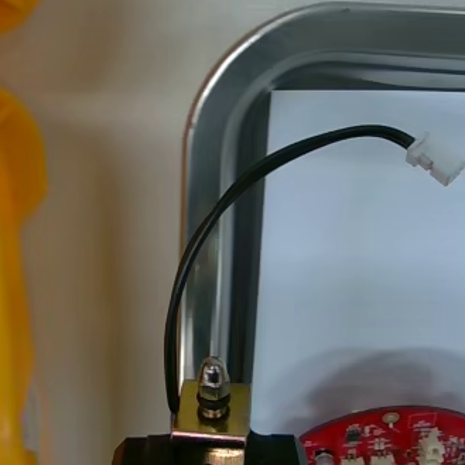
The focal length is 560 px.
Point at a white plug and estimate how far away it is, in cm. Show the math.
Pixel: (438, 153)
Edges: (412, 144), (456, 175)
Size in the image = sqrt((456 - 412)^2 + (175 - 144)^2) = 54 px
Actual size ≈ 1.8 cm
Depth = focal length * actual size / size in the image = 560 * 1.8 / 54 = 18.7 cm
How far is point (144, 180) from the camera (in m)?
0.179
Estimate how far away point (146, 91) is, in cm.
17.0
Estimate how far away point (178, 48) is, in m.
0.166
